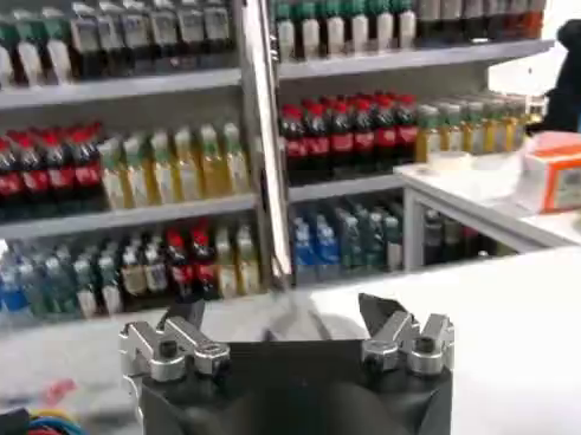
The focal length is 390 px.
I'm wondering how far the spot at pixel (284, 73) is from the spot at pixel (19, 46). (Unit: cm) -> Just about 70.2 centimeters.
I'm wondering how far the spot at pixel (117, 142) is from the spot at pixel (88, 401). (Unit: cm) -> Just about 96.6 centimeters.
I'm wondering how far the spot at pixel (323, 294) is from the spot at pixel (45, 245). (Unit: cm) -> Just about 121.2 centimeters.
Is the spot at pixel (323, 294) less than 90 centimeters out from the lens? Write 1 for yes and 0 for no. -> 1
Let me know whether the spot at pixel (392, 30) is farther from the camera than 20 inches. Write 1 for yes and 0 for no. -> 1
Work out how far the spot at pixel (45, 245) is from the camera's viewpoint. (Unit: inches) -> It's 50.8 inches away.
